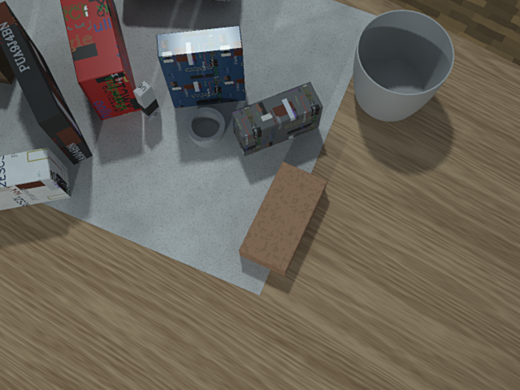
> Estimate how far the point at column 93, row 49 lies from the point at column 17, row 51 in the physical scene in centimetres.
6
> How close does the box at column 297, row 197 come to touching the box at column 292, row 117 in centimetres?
3
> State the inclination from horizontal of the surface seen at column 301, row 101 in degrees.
0
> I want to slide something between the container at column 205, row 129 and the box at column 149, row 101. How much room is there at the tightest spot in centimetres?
4
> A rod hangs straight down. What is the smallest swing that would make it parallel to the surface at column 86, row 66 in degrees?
90
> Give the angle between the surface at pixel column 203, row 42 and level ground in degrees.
0
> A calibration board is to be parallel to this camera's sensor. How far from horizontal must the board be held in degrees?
18
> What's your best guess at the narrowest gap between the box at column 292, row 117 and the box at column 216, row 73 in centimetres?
3
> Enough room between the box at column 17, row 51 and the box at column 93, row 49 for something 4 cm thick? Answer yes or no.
No.
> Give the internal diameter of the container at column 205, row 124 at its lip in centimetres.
3
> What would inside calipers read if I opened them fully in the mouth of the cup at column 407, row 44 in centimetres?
9
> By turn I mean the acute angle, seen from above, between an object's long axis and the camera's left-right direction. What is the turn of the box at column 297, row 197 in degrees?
65
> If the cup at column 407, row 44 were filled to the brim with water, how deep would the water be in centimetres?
7
